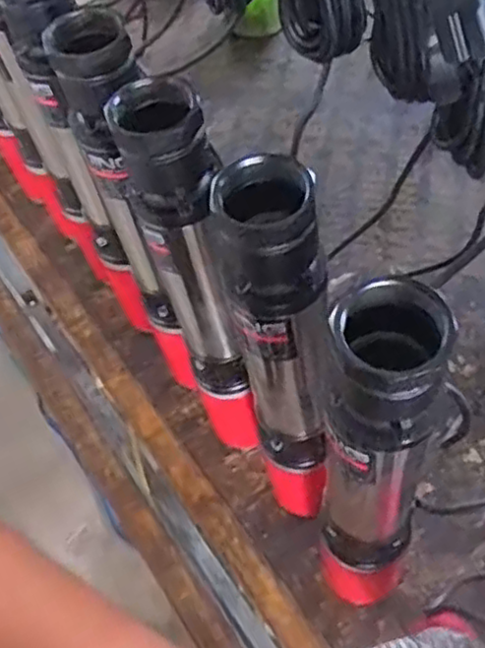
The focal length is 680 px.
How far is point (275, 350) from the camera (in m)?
0.486
